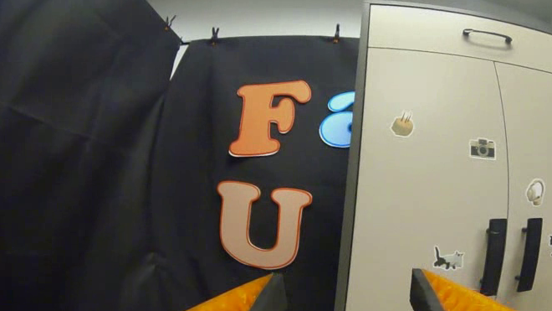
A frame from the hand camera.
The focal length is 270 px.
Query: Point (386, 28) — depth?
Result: 448mm
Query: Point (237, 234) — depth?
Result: 857mm
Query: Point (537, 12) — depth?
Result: 1270mm
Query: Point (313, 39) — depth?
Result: 1070mm
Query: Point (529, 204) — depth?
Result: 280mm
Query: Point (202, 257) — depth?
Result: 872mm
